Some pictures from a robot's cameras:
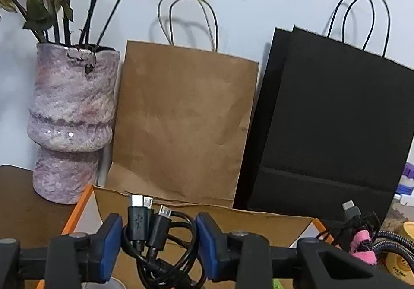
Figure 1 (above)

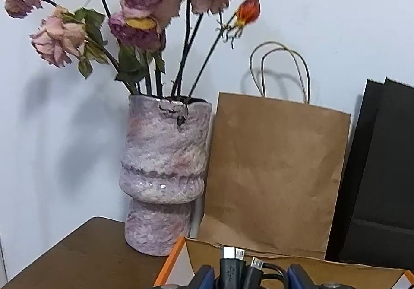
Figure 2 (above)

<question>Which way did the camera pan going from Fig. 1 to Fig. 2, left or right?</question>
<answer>left</answer>
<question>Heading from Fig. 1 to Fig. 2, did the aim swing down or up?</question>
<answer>up</answer>
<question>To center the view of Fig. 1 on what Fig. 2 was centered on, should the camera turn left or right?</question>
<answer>left</answer>
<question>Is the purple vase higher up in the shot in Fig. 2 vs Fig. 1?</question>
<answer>no</answer>
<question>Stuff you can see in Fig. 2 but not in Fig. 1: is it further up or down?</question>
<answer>up</answer>
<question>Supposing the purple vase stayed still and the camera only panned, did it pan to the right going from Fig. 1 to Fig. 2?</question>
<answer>no</answer>
